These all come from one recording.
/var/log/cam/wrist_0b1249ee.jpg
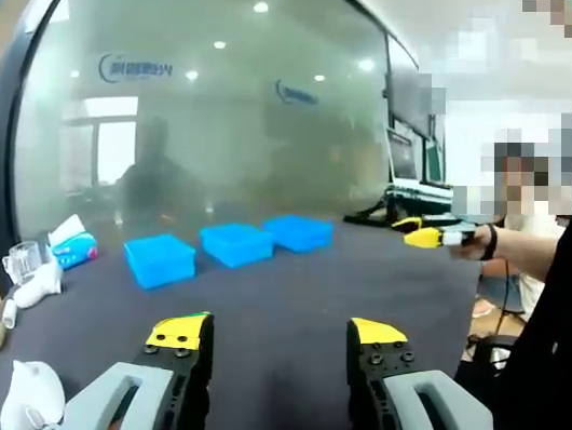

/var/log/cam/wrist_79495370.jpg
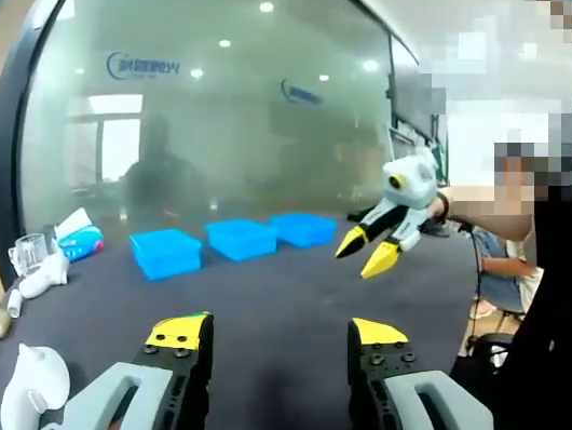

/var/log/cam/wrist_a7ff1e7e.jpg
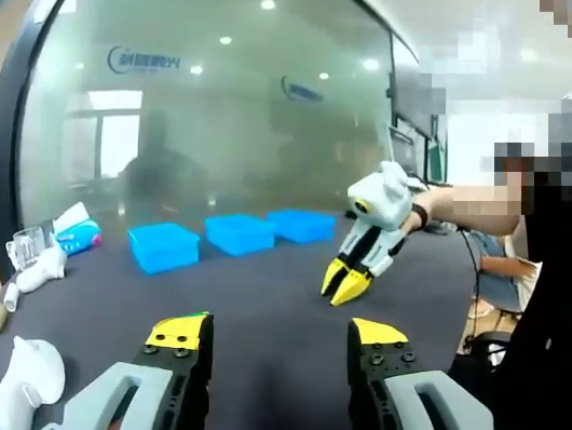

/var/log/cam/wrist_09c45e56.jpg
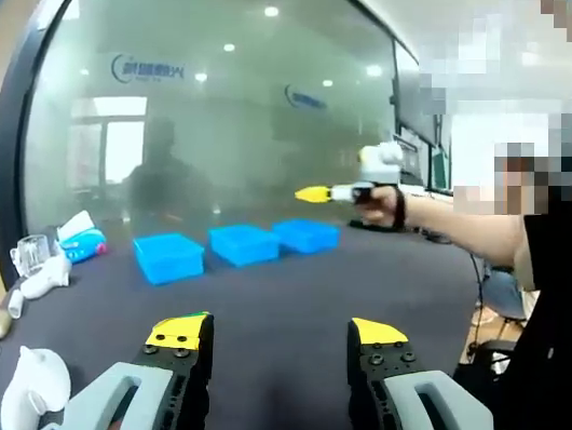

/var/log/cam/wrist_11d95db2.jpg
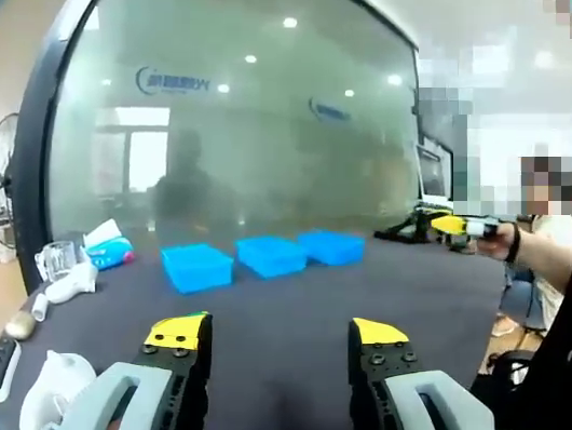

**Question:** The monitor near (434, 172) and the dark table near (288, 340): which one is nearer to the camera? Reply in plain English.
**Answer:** The dark table is closer to the camera.

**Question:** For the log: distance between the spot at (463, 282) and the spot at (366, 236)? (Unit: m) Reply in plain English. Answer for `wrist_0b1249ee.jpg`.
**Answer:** It comes to 0.372 meters.

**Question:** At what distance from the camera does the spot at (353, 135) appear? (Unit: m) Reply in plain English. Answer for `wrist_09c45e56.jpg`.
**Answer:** 1.092 meters, roughly.

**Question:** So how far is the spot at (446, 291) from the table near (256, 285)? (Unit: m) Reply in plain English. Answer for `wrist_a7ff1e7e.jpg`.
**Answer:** Straight line: 0.321 meters.

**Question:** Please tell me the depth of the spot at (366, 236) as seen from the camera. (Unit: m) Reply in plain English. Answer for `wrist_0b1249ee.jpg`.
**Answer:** 0.691 meters, roughly.

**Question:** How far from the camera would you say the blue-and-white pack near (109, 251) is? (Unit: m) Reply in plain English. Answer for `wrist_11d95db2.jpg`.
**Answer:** Estimated at 0.431 meters.

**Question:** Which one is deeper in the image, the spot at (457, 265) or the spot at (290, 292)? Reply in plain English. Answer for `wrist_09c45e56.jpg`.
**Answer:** Farther: the spot at (457, 265)

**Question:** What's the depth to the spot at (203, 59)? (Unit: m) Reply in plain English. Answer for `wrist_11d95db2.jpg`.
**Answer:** Around 0.589 meters.

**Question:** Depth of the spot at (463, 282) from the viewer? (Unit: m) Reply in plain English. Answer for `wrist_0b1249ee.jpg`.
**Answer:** Roughly 0.337 meters.

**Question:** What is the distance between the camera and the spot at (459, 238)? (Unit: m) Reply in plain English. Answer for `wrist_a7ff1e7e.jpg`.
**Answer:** It's about 0.634 meters away.

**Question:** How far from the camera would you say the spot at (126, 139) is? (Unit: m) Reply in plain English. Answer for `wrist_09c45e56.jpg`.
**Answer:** That's 0.502 meters.

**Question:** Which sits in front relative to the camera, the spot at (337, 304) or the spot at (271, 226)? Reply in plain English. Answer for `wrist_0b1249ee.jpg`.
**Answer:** It looks like the spot at (337, 304) is nearer.

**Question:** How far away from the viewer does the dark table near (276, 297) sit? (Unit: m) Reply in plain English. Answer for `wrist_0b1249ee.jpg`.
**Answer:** Around 0.336 meters.

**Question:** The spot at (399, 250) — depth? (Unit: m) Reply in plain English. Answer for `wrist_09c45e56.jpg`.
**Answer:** The depth is 0.595 meters.

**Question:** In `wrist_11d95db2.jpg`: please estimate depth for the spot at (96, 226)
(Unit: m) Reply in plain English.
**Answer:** Its depth is about 0.488 meters.

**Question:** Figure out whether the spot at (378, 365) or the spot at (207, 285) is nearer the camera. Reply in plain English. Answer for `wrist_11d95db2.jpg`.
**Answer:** The spot at (378, 365) is the nearer one.

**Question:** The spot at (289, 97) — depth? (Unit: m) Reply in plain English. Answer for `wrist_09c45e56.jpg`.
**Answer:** Its depth is about 0.821 meters.

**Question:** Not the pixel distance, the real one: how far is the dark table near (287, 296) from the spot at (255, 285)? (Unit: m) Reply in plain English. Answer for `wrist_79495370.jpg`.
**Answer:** About 0.061 meters, straight-line.

